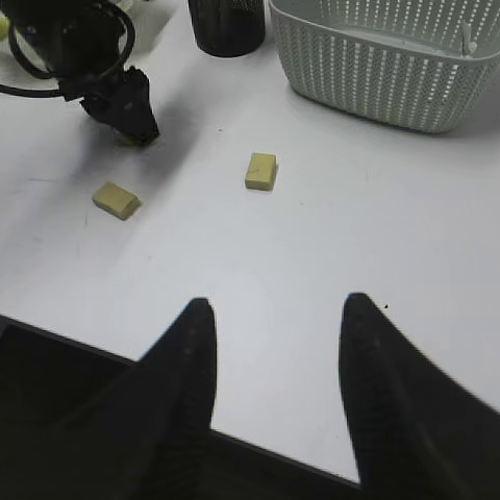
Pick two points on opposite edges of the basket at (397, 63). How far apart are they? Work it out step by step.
Real size ≈ 18.0 cm
Opposite edges: (282, 67), (497, 67)
Size in pixels = 497 − 282 = 215 px
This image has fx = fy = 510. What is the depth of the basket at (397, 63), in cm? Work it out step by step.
Distance = focal length × real size / size in pixels = 510 × 18.0 / 215 = 42.7 cm
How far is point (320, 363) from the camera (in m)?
0.335
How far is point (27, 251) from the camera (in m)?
0.396
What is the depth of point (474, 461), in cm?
6.1
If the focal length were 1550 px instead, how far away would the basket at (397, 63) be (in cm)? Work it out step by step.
Distance = focal length × real size / size in pixels = 1550 × 18.0 / 215 = 129.8 cm
